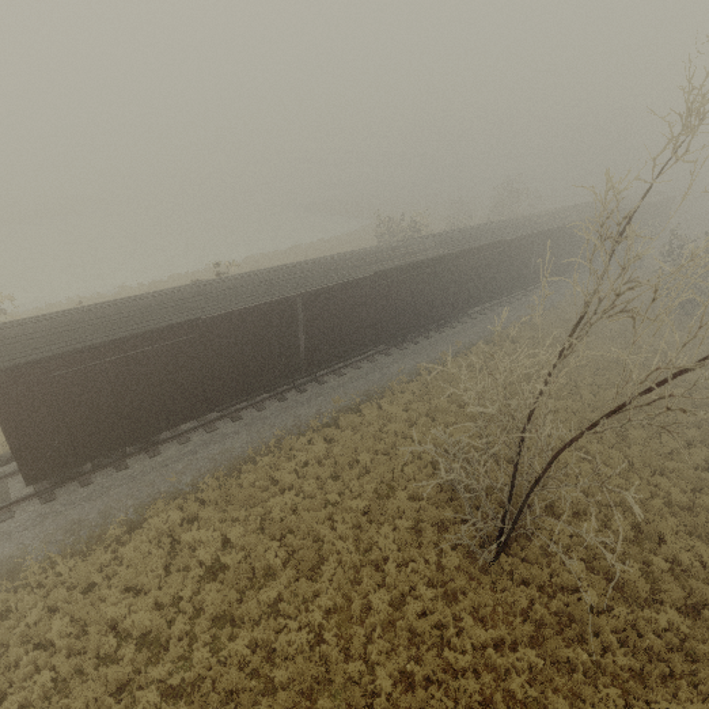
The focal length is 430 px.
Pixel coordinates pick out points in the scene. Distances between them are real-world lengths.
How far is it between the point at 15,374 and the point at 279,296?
7.79 metres

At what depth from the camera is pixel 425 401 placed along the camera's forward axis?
1921cm

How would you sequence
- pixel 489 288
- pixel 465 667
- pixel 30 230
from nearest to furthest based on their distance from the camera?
pixel 465 667 → pixel 489 288 → pixel 30 230

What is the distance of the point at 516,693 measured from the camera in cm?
934

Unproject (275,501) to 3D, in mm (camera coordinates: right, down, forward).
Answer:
(-2470, 4569, 13790)

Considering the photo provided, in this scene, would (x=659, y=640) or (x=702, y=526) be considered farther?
(x=702, y=526)

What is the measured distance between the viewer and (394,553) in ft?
39.9

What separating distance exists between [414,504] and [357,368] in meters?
8.22

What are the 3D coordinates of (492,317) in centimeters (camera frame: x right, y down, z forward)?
(851, -236, 2656)

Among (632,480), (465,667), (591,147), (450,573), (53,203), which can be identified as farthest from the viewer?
(591,147)

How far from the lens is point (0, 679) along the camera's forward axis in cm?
969

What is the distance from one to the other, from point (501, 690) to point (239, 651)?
574 cm

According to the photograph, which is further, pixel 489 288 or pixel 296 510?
pixel 489 288

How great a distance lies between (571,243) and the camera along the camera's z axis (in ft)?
98.6

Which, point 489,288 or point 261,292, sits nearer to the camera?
point 261,292

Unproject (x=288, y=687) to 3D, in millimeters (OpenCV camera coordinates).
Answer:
(-1415, 7184, 9674)

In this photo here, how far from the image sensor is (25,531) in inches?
500

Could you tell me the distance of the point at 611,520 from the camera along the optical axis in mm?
13213

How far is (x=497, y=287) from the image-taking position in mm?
25514

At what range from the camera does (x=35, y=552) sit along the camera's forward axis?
40.1 feet

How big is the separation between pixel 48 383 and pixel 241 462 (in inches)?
251
